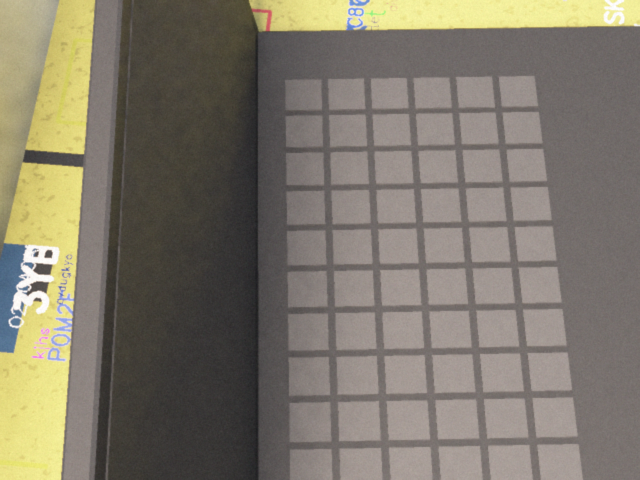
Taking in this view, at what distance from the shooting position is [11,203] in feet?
1.841

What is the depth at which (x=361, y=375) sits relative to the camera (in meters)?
0.514

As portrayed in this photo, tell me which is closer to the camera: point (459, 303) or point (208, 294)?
point (208, 294)

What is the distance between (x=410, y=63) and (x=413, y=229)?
8.5cm

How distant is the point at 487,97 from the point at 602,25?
3.05 inches

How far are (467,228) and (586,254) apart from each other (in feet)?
0.165

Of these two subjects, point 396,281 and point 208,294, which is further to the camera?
point 396,281

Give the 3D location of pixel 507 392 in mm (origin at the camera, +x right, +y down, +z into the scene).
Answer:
(74, 60, 512)

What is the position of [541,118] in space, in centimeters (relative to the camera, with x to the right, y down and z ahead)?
(9.7, -5.3, 57.1)

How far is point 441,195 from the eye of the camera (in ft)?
1.810

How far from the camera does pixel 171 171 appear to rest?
1.302 feet

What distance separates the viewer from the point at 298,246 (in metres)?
0.540

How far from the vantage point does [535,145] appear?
1.853ft

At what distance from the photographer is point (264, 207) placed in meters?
0.550

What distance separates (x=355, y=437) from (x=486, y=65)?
185 millimetres

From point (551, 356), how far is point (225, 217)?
144 millimetres

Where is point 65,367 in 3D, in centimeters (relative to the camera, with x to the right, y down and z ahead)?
(-10.3, 5.2, 52.9)

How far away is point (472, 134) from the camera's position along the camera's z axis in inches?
22.28

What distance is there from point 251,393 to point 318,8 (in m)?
0.207

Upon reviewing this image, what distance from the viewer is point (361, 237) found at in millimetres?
542
